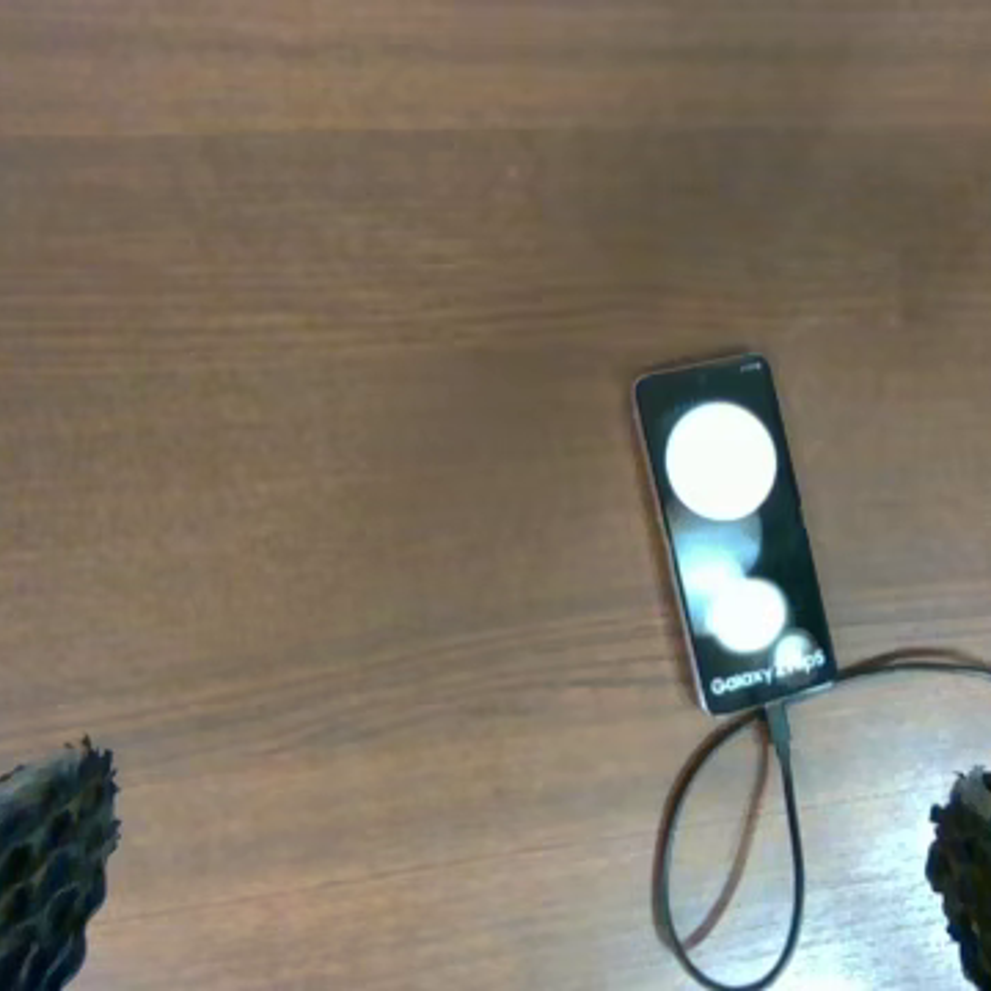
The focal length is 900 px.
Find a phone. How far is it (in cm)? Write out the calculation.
Position in the image: (703, 403)
Endpoints: (697, 365), (772, 701)
Span in pixels = √((772 - 697)² + (701 - 365)²) = 344 px
Real span ≈ 16.5 cm
Distance = focal length · real span / span in pixels = 900 · 16.5 / 344 = 43.2 cm
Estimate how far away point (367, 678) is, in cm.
39.9
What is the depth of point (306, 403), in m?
0.399
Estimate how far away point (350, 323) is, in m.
0.404
